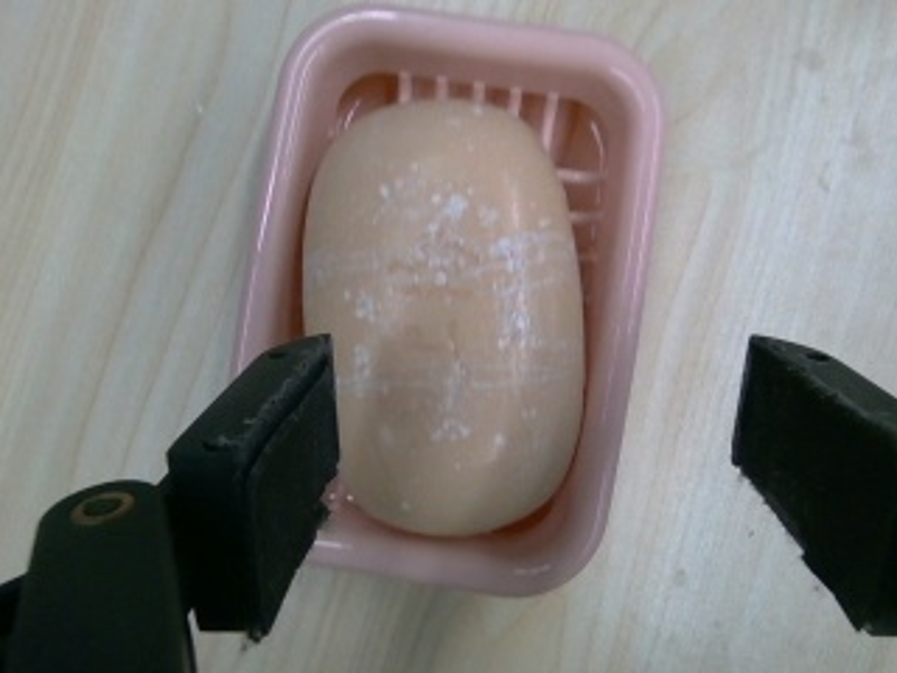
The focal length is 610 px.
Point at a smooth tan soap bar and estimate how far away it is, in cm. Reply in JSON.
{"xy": [441, 273], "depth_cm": 11.7}
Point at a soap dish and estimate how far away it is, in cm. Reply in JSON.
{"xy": [379, 57], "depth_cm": 13.8}
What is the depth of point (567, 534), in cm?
12.8
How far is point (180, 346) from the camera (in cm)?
16.5
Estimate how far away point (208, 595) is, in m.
0.069
